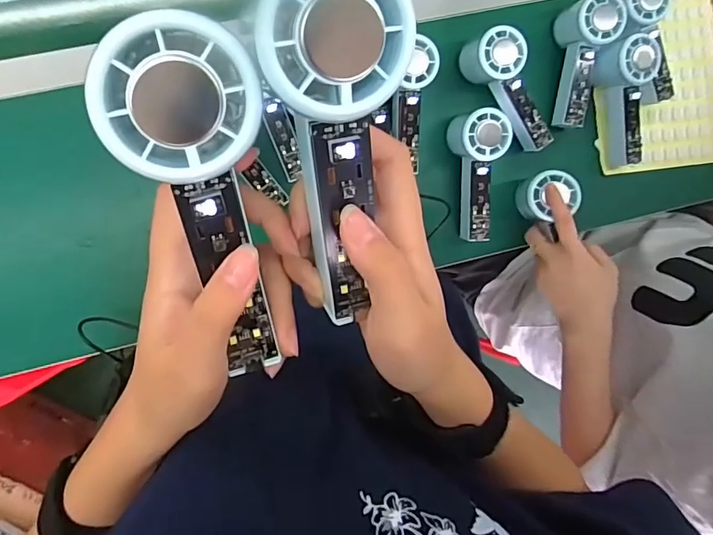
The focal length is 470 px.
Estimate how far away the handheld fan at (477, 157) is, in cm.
54.9
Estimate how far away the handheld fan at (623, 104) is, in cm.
57.0
